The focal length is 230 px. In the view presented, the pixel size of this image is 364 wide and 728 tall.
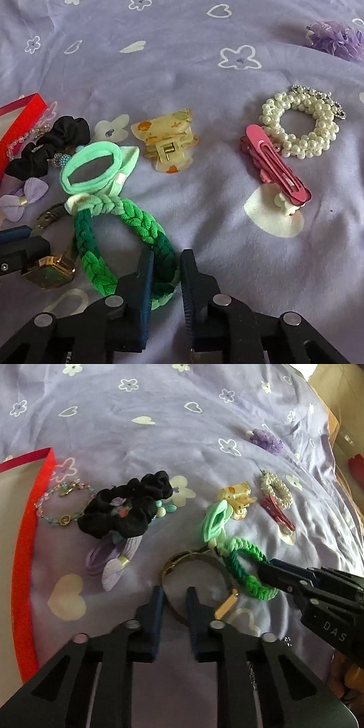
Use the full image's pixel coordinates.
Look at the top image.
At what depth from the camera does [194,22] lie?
0.272 meters

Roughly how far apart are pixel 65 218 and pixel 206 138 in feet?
0.379

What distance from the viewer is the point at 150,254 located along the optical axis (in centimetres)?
11.1

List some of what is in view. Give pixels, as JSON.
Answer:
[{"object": "green braided band", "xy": [122, 240]}]

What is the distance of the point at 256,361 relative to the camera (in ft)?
0.154

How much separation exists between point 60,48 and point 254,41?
337mm

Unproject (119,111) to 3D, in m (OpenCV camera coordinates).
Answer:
(-0.056, -0.066, 0.203)

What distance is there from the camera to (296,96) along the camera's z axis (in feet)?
0.502

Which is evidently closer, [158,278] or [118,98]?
[158,278]

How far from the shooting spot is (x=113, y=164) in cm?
14.9

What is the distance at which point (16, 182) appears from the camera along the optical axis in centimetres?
19.9

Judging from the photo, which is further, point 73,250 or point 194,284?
point 73,250

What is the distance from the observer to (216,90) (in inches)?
7.20

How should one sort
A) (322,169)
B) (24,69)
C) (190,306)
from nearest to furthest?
(190,306) < (322,169) < (24,69)

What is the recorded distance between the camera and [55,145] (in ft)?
0.539

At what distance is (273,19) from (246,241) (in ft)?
0.988

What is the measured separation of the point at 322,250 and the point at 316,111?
9.9 cm

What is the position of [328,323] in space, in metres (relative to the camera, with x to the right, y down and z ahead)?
(0.070, 0.064, 0.077)
